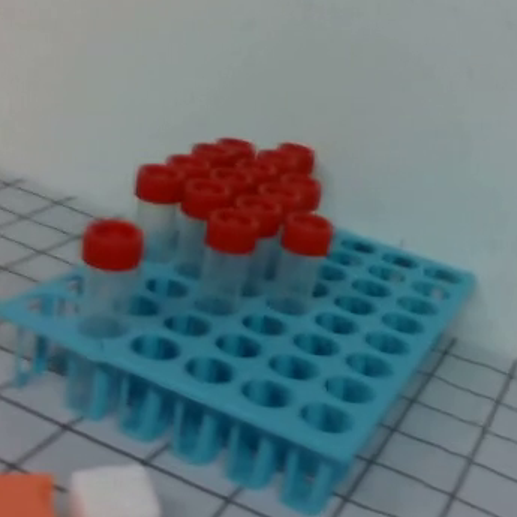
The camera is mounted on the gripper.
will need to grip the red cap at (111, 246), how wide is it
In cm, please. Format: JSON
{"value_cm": 2.9}

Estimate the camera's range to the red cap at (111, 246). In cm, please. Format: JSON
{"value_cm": 44.9}

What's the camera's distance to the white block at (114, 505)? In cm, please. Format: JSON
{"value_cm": 39.6}

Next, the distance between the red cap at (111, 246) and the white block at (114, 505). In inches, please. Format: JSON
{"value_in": 4.9}

